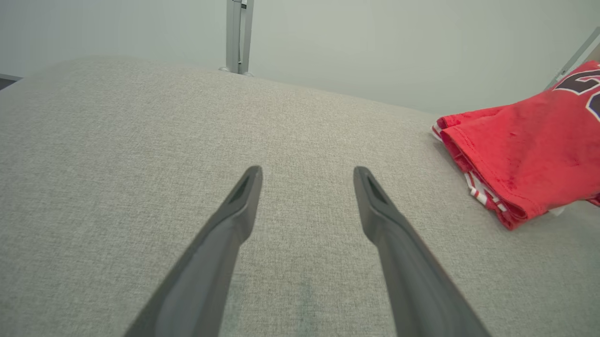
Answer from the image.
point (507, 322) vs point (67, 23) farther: Point (67, 23)
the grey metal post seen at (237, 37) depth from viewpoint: 0.59 m
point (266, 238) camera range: 0.17 m
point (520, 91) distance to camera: 0.68 m
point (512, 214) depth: 0.22 m
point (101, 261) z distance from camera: 0.14 m
